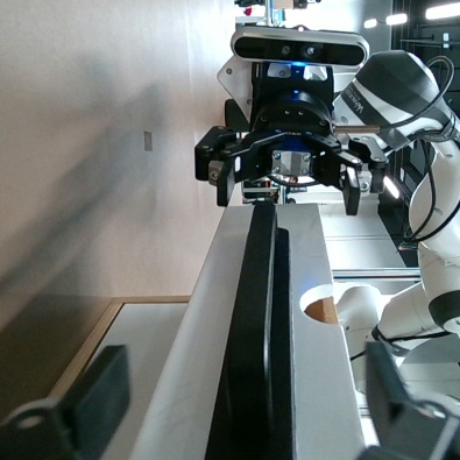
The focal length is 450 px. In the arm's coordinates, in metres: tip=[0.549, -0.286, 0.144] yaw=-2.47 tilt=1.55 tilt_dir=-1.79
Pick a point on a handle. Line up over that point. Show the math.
Handle: at (256, 344)
Spot straight below the gripper: (228, 356)
Gap right in the picture ≈ -0.008 m (measured in the arm's xy plane; from this camera angle, the point appears right of the landing spot)
Gap up in the picture ≈ 0.001 m
Picture right, in the arm's axes = (cos(yaw), sin(yaw)) = (cos(-2.47), sin(-2.47)) = (-0.783, -0.622)
Picture up, in the arm's axes = (-sin(yaw), cos(yaw)) = (0.622, -0.783)
Move = gap right × picture right + gap up × picture up = -0.008 × (-0.783, -0.622) + 0.001 × (0.622, -0.783) = (0.007, 0.004) m
New position = tip + move = (0.549, -0.286) + (0.007, 0.004) = (0.556, -0.282) m
Distance to move = √(0.007² + 0.004²) = 0.008 m
Lined up before the move (within 0.02 m)? 0.008 < 0.02, so yes
